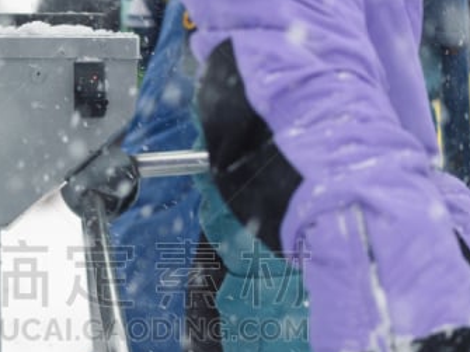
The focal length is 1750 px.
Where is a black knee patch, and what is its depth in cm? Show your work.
Position in the image: (243, 150)
Endpoints: (212, 52), (279, 251)
Size in pixels = sqrt((279 - 212)**2 + (251 - 52)**2) = 210 px
Actual size ~ 30.4 cm
Depth = focal length * actual size / size in pixels = 1750 * 30.4 / 210 = 253.3 cm
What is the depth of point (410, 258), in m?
2.361
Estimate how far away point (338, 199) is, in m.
2.391
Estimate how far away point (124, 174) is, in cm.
366.9
